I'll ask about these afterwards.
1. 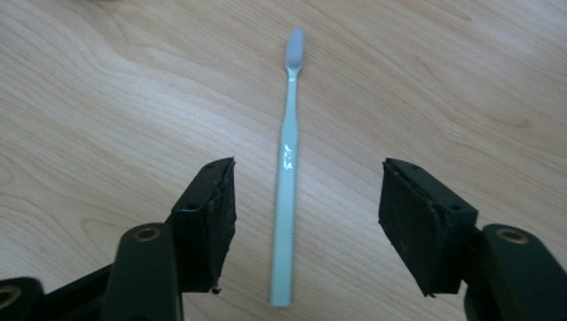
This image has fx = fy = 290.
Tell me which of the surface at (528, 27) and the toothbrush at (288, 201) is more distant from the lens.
surface at (528, 27)
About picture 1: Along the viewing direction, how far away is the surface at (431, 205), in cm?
7.3
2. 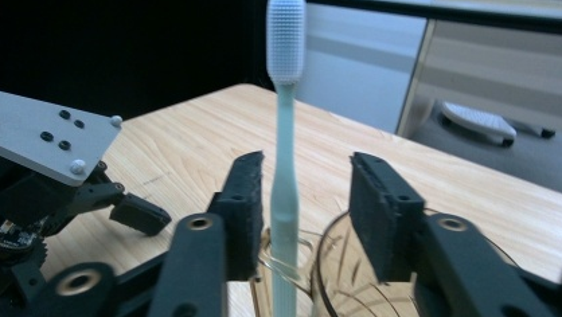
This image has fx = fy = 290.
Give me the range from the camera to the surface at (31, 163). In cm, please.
11.2
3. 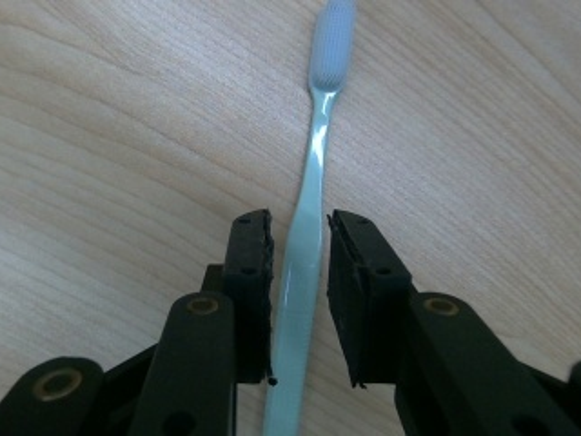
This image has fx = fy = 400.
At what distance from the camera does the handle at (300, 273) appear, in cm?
13.8
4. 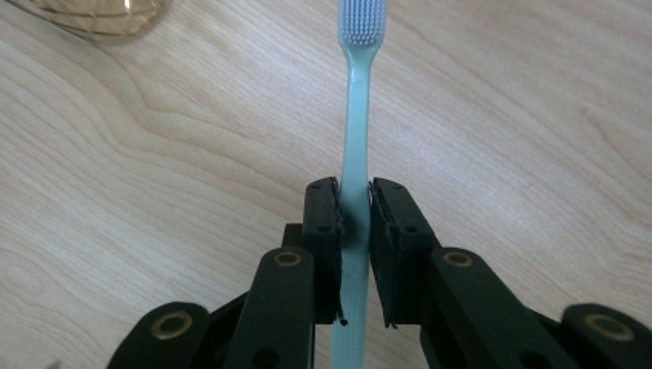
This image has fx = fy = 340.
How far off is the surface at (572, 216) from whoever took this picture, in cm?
15.5
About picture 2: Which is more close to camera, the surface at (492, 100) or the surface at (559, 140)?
surface at (492, 100)
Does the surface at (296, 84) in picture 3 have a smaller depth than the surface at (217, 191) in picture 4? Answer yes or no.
yes
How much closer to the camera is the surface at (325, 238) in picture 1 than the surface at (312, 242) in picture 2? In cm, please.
5.6
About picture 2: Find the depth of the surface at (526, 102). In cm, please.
112.2
